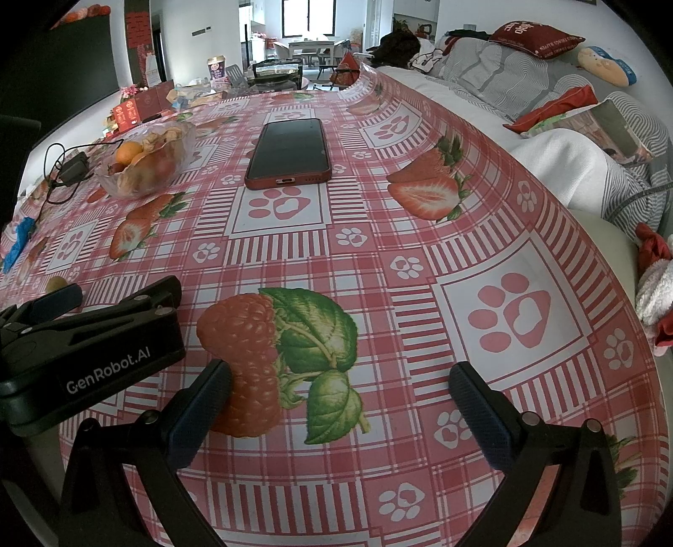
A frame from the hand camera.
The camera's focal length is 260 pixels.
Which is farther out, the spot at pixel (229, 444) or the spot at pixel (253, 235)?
The spot at pixel (253, 235).

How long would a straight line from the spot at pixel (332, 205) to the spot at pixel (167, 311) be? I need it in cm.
14.1 cm.

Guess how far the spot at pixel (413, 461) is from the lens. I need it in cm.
8.9 cm.

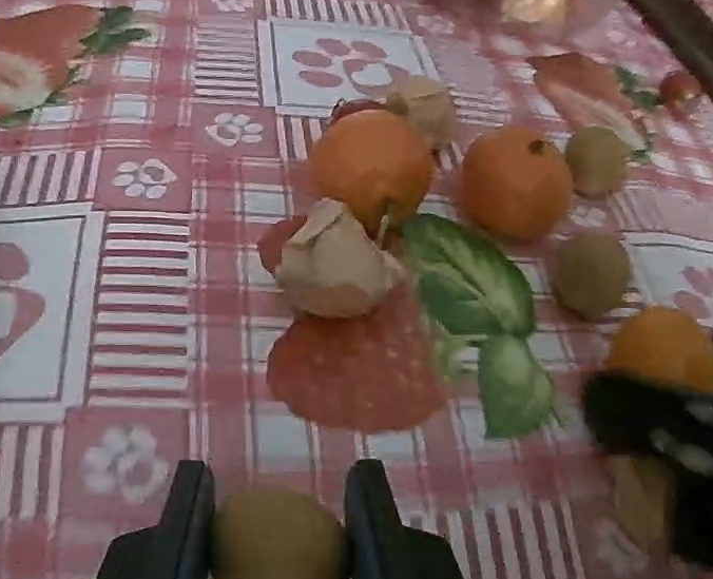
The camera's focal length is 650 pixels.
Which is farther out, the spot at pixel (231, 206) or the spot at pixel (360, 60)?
The spot at pixel (360, 60).

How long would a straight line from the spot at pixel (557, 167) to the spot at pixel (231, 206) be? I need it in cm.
10.4 cm.

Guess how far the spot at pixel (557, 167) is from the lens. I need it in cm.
19.9 cm.

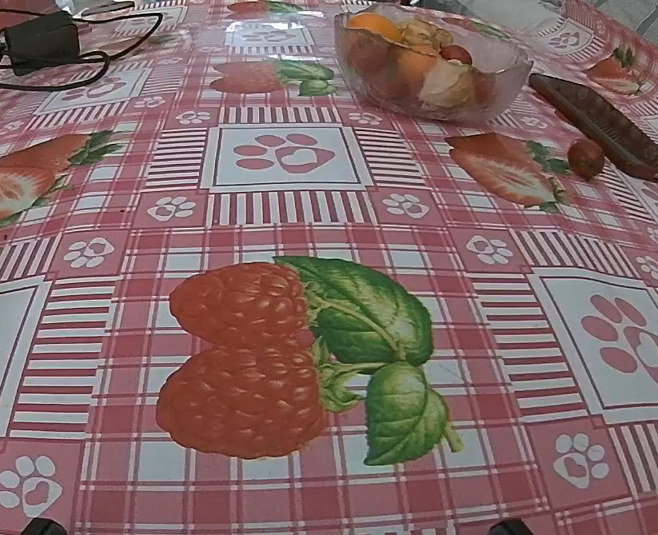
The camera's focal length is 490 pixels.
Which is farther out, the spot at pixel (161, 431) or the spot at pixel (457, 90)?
The spot at pixel (457, 90).

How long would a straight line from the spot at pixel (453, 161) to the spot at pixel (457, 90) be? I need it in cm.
4.8 cm.

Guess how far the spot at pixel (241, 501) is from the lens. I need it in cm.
10.7 cm.

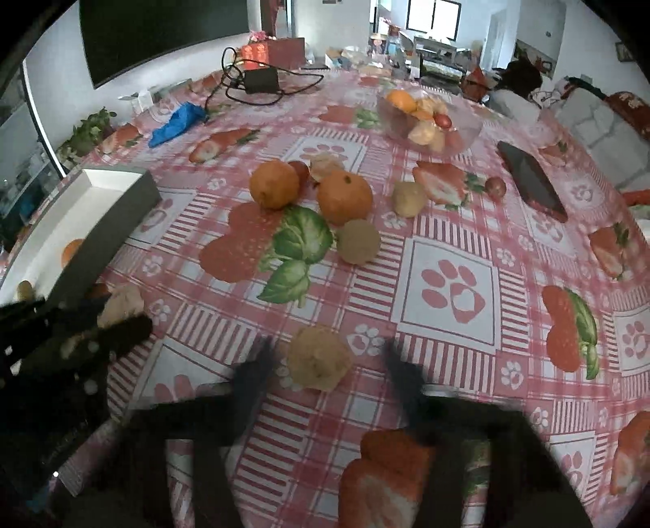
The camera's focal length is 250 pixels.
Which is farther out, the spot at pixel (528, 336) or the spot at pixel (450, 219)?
The spot at pixel (450, 219).

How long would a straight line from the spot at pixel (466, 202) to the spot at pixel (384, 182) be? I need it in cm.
7.7 cm.

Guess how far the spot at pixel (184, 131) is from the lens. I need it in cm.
28.3 cm.

